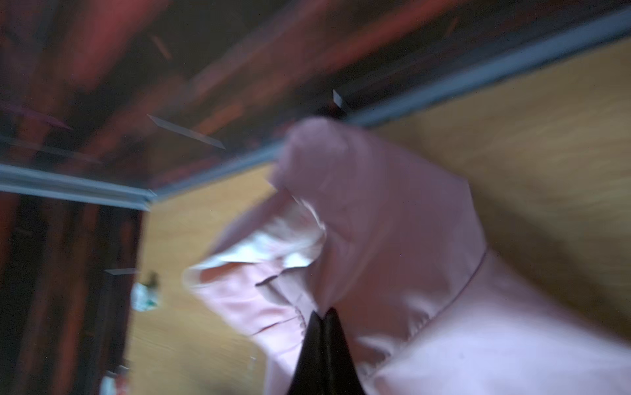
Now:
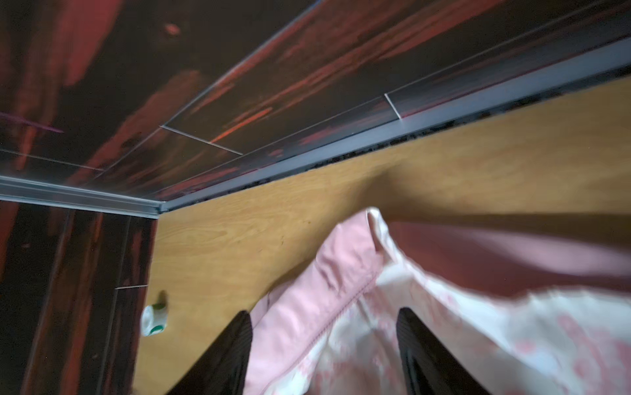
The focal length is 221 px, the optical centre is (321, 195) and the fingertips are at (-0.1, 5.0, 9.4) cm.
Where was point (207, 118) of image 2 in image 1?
[191, 114]
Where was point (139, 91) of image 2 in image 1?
[135, 93]
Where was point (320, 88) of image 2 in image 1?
[282, 87]
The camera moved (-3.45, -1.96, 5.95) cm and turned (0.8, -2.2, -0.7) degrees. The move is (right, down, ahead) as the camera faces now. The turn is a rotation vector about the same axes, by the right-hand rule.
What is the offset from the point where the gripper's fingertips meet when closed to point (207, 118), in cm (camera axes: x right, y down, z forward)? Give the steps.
Same point in image 1: (191, 114)
Lens distortion: small
Without the rotation = (191, 114) rotated by (-0.8, 2.2, 0.7) degrees = (204, 118)
Parallax in x = 204 - 207 = -3 px, too small to triangulate
Depth ≈ 24.8 cm
Right of the camera ≈ -12.8 cm
Down from the camera ≈ -8.1 cm
Offset = (right, down, depth) - fingertips = (-12.8, -8.1, 24.8) - (-0.1, 5.0, 9.4) = (-12.7, -13.1, 15.4) cm
Would the fingertips close on that exact spot? no
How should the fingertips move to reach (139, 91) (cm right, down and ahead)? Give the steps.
Same point in image 1: (135, 93)
Lens distortion: small
Without the rotation = (135, 93) rotated by (-0.8, 2.2, 0.7) degrees = (151, 98)
Parallax in x = 151 - 139 = 12 px
Pixels from centre = 151 - 321 = -170 px
Depth = (focal length × move right - pixels from centre × move ahead) / parallax = (221 × (-3.45) - (-170) × 5.95) / 12 = (-762.45 - (-1011.5)) / 12 = 249.05 / 12 = 20.8 cm
Right of the camera ≈ -17.2 cm
Down from the camera ≈ -9.1 cm
Offset = (right, down, depth) - fingertips = (-17.2, -9.1, 20.8) - (-0.1, 5.0, 9.4) = (-17.1, -14.1, 11.4) cm
Would the fingertips close on that exact spot? no
